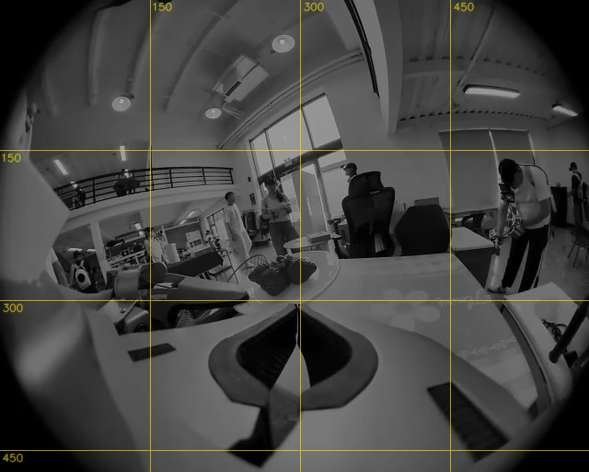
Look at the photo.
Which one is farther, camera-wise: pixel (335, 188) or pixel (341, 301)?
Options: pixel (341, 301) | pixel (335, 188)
pixel (335, 188)
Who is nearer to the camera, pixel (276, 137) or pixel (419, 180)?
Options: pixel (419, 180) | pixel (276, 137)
pixel (419, 180)
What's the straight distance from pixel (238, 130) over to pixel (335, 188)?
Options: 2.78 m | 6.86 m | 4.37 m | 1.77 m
4.37 m
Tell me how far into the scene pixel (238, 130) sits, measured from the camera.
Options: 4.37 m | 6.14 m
4.37 m
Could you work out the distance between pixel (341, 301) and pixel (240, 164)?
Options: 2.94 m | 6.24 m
6.24 m
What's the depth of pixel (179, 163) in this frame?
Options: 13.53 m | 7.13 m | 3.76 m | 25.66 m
3.76 m
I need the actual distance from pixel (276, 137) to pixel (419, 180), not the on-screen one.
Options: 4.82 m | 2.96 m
4.82 m
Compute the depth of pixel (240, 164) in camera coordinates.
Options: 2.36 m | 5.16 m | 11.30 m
5.16 m
